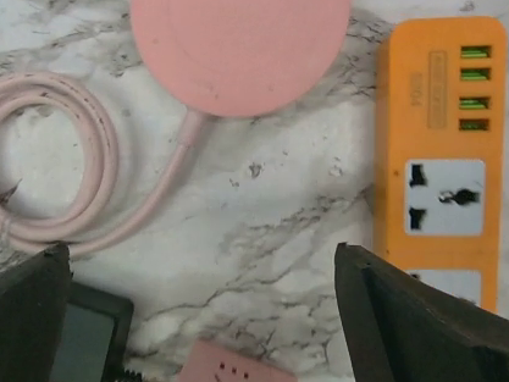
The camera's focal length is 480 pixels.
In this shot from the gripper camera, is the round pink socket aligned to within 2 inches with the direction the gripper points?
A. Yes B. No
A.
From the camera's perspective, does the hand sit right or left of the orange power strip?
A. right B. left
B.
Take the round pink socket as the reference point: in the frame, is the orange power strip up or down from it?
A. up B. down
B.
